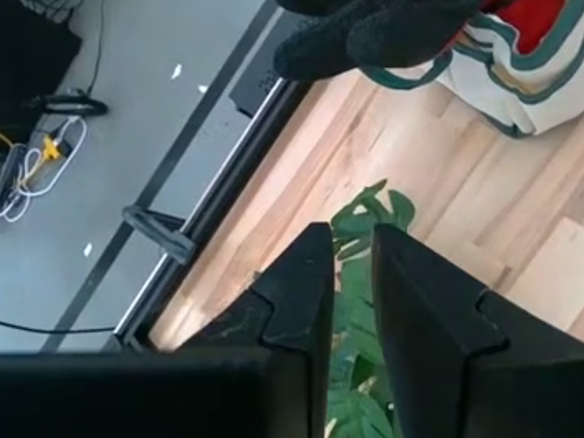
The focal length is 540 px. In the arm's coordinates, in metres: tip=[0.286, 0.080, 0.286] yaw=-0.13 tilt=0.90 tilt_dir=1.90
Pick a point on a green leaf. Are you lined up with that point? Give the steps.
Green leaf: at (402, 204)
Where the gripper would land if lowered vertically: (550, 355)
Offset right in the picture: about -0.060 m
Offset up in the picture: about 0.085 m
Picture right, in the arm's axes = (cos(yaw), sin(yaw)) = (cos(-0.13), sin(-0.13)) = (0.992, -0.130)
Picture up, in the arm's axes = (-sin(yaw), cos(yaw)) = (0.130, 0.992)
Move = offset right * picture right + offset up * picture up = -0.060 * (0.992, -0.130) + 0.085 * (0.130, 0.992) = (-0.048, 0.092) m
New position = tip + move = (0.286, 0.080) + (-0.048, 0.092) = (0.238, 0.172) m
Length of the move = sqrt((-0.048)^2 + 0.092^2) = 0.104 m
Lined up (within 0.02 m)? 0.104 >= 0.02, so no
